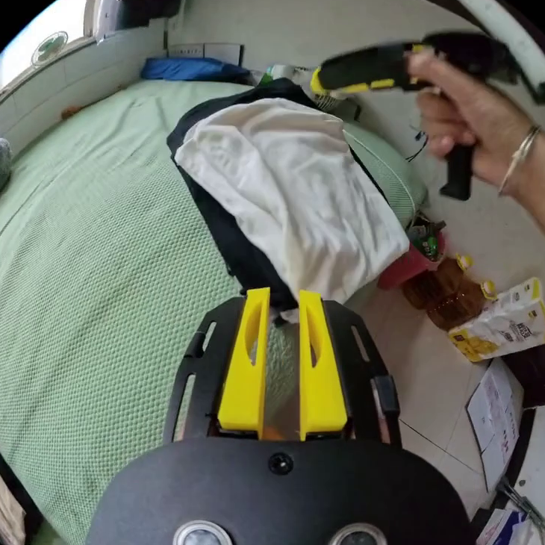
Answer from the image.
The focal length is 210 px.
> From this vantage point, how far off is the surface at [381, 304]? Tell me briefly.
Roughly 37.5 in.
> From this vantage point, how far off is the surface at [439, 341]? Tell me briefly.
Roughly 36.0 in.
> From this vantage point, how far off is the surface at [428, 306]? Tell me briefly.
Roughly 37.9 in.
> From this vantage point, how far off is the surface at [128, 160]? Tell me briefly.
Roughly 16.3 in.
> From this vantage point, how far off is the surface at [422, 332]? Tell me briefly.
Roughly 36.3 in.
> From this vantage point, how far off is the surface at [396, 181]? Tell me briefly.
Roughly 19.2 in.
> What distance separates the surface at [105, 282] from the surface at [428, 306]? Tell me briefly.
52.6 in or so.
